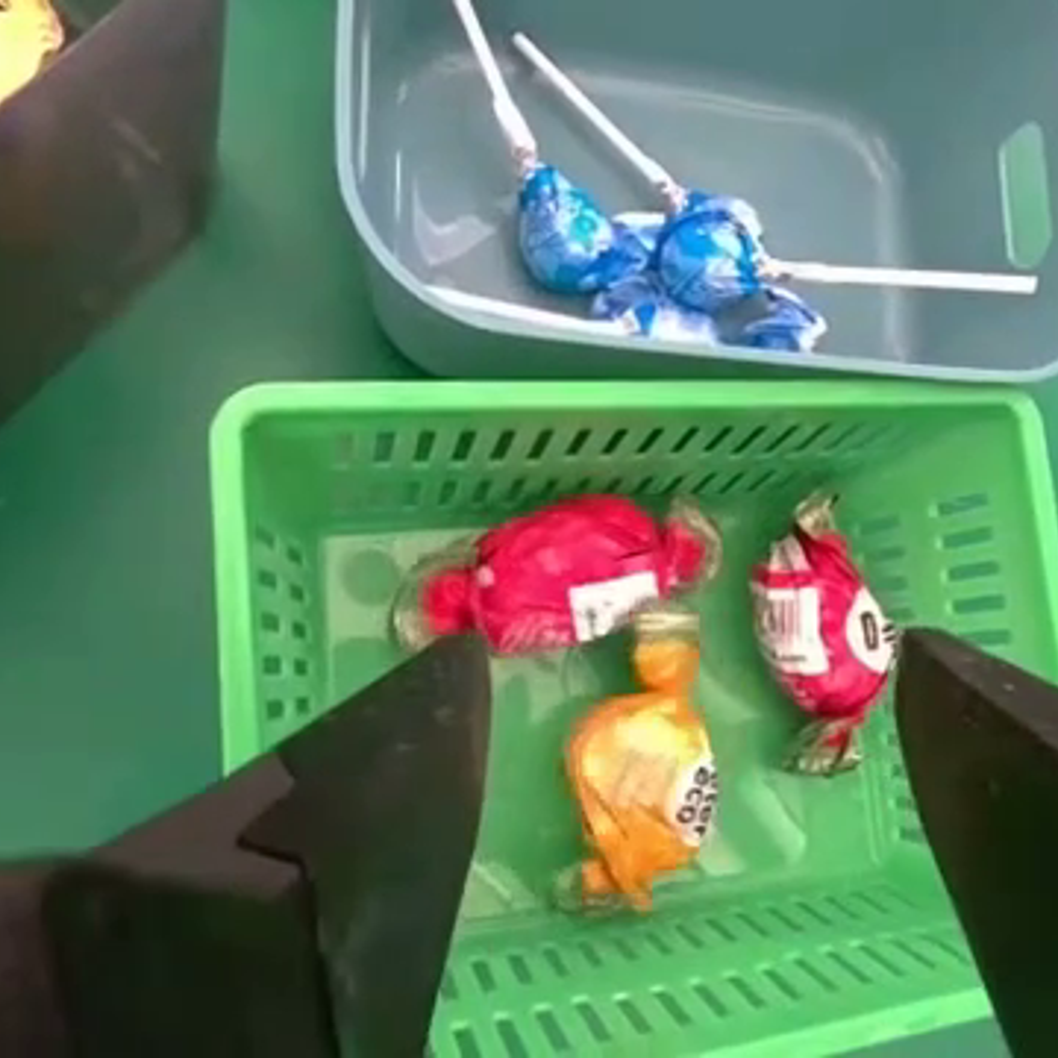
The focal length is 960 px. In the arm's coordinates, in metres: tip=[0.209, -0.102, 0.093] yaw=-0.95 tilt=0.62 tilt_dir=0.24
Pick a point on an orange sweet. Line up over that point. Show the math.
Orange sweet: at (645, 780)
Spot straight below the gripper: (533, 708)
Error right in the image ~ 0.018 m
Error up in the image ~ -0.014 m
Image right, in the arm's axes = (cos(yaw), sin(yaw)) = (cos(-0.95), sin(-0.95)) = (0.582, -0.813)
Image up, in the arm's axes = (-sin(yaw), cos(yaw)) = (0.813, 0.582)
Move = error right * image right + error up * image up = 0.018 * (0.582, -0.813) + (-0.014) * (0.813, 0.582) = (-0.001, -0.023) m
Target = tip + move = (0.209, -0.102) + (-0.001, -0.023) = (0.208, -0.125) m
Distance to move = sqrt((-0.001)**2 + (-0.023)**2) = 0.023 m
Lined up before the move (within 0.02 m)? 0.023 >= 0.02, so no
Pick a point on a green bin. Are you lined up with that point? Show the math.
Green bin: at (806, 844)
Spot straight below the gripper: (533, 708)
Error right in the image ~ 0.063 m
Error up in the image ~ -0.029 m
Image right, in the arm's axes = (cos(yaw), sin(yaw)) = (cos(-0.95), sin(-0.95)) = (0.582, -0.813)
Image up, in the arm's axes = (-sin(yaw), cos(yaw)) = (0.813, 0.582)
Move = error right * image right + error up * image up = 0.063 * (0.582, -0.813) + (-0.029) * (0.813, 0.582) = (0.013, -0.068) m
Target = tip + move = (0.209, -0.102) + (0.013, -0.068) = (0.222, -0.170) m
Distance to move = sqrt(0.013**2 + (-0.068)**2) = 0.069 m
Lined up (within 0.02 m)? 0.069 >= 0.02, so no
